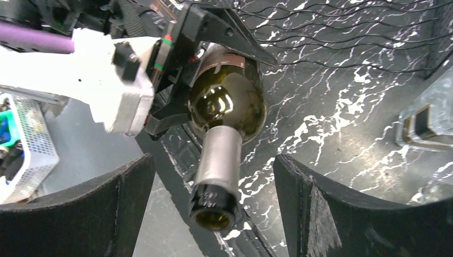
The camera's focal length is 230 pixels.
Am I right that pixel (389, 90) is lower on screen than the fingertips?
No.
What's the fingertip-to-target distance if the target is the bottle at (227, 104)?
Approximately 0.053 metres.
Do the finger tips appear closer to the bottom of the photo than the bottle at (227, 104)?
Yes.
